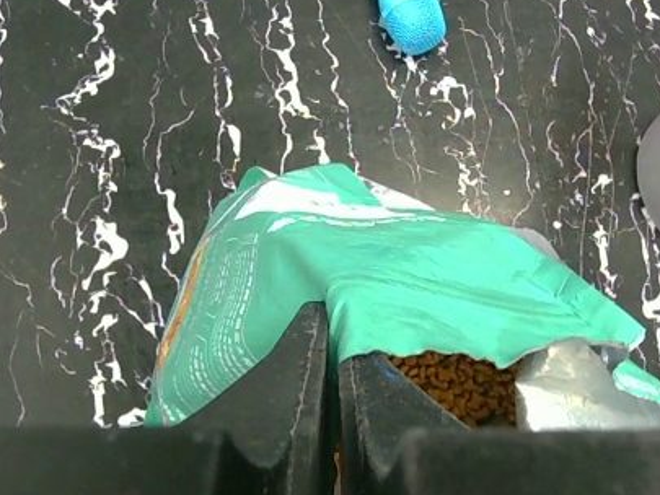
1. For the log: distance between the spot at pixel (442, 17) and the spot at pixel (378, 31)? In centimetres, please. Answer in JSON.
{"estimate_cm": 5.8}
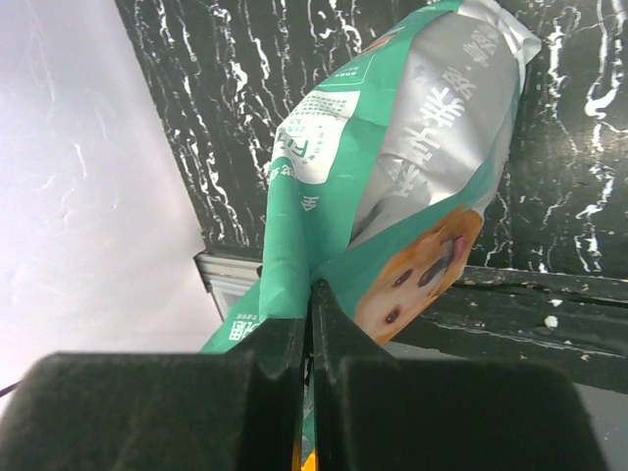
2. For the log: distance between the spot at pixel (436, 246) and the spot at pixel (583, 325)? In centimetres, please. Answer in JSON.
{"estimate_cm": 34.2}
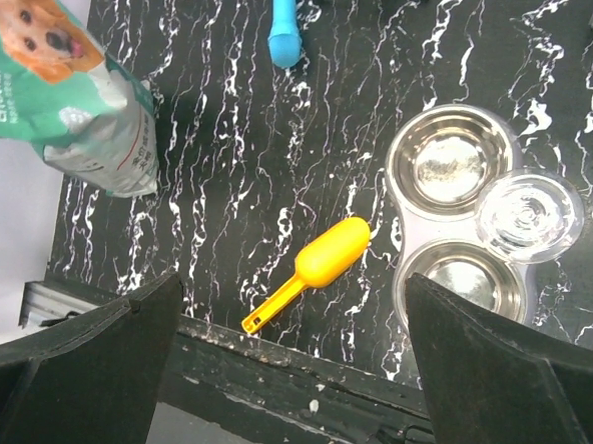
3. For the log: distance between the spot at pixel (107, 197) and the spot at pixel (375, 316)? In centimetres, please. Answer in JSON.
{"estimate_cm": 55.2}
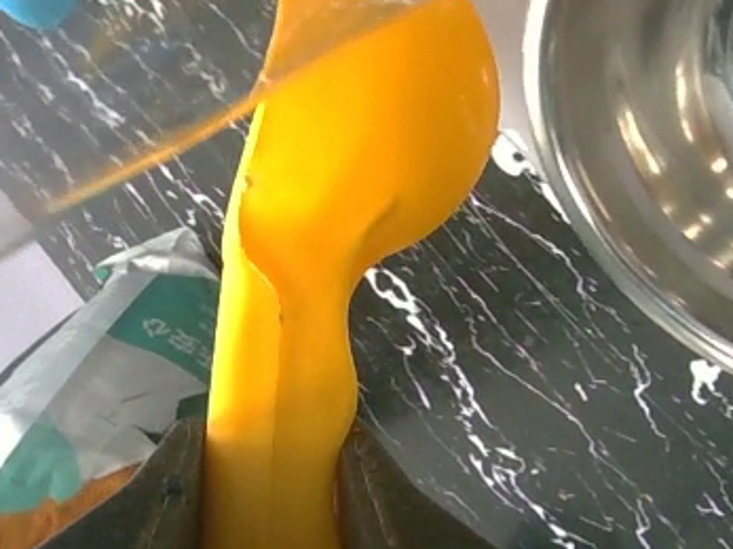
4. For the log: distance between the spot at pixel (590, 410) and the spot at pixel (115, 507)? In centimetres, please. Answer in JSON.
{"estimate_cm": 27.9}
